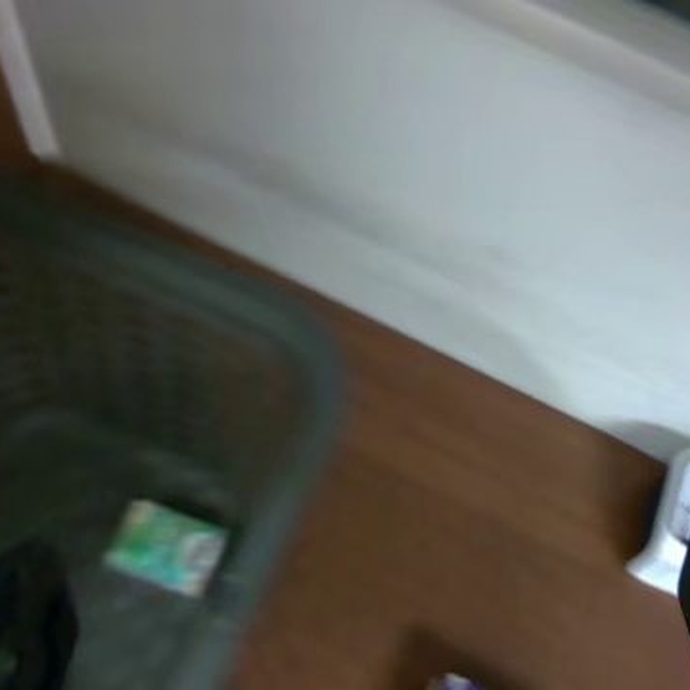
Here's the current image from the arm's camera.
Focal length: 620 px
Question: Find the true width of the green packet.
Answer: 5.6 cm

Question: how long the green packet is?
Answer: 8.1 cm

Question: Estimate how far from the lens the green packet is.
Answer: 48.2 cm

